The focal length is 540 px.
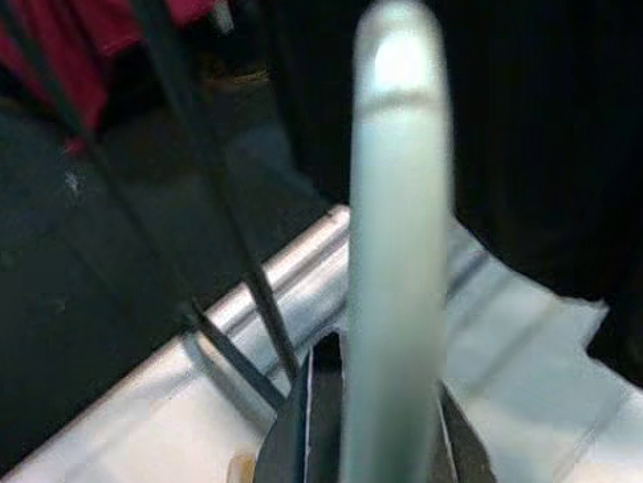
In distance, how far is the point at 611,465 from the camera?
772 millimetres

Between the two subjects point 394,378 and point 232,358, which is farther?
point 232,358

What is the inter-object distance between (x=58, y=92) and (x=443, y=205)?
63.3 centimetres

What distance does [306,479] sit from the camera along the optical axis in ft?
0.22

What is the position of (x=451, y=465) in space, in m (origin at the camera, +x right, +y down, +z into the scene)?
(0.017, 0.030, 0.070)

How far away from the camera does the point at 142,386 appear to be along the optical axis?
36.99 inches

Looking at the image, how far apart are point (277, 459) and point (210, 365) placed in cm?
91.8

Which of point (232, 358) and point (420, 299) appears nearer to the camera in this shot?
point (420, 299)

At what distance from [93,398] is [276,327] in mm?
608

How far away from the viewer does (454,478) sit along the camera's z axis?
68 mm

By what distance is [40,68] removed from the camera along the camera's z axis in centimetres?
57.9

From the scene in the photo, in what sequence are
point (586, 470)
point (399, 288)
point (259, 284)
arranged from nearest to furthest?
point (399, 288) < point (259, 284) < point (586, 470)

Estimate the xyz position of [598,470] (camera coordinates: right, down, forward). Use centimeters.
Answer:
(40.8, 33.8, 77.1)

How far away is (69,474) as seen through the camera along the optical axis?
0.85m

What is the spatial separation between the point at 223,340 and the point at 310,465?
2.582ft

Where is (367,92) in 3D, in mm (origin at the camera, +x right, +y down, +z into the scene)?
(4, -14, 52)

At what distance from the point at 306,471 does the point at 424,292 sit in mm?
35

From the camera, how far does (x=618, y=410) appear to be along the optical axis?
816 mm

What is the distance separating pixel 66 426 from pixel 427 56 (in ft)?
3.34

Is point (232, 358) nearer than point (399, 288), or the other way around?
point (399, 288)

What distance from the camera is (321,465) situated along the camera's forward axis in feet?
0.23

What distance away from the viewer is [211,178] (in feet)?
1.31

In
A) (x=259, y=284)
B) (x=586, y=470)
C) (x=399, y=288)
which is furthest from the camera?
(x=586, y=470)
